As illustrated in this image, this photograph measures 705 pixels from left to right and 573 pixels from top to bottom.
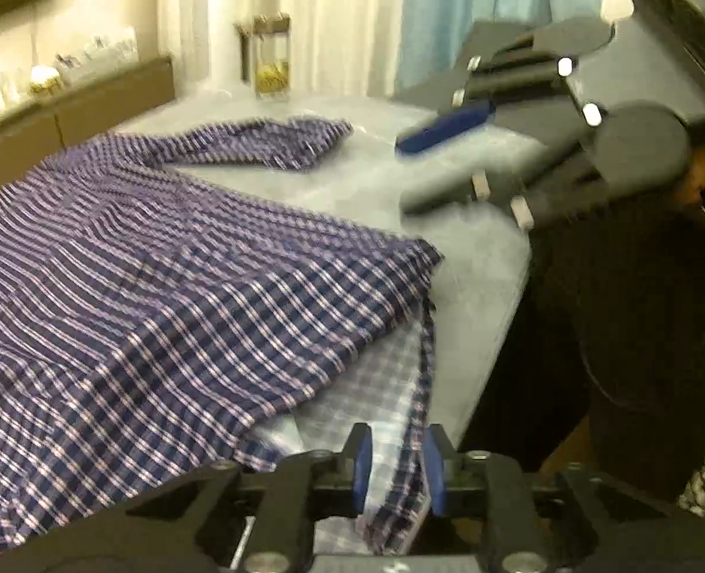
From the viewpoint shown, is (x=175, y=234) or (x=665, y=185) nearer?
(x=665, y=185)

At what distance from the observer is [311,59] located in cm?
175.9

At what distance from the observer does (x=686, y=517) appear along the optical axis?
0.055m

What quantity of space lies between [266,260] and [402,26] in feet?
5.046

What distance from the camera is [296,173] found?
42.5 centimetres

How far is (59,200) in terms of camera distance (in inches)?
16.03

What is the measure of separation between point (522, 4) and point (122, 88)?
4.846ft

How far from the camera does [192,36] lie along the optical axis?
1557 mm

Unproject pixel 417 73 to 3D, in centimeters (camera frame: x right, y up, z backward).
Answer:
(23.4, 85.4, -157.3)

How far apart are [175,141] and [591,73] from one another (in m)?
0.471

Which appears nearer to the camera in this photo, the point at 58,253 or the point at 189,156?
the point at 58,253

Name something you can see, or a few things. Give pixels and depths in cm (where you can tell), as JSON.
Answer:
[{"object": "shirt", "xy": [133, 290], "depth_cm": 28.5}, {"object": "grey tabletop", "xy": [475, 267]}]

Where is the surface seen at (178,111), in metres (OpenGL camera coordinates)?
(-0.282, 0.285, -0.622)

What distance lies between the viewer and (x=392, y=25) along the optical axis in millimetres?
1484

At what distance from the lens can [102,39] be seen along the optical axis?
1419mm

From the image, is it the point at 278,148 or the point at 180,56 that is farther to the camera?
the point at 180,56

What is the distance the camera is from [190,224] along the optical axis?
0.347m

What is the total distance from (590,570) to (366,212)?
0.348 meters
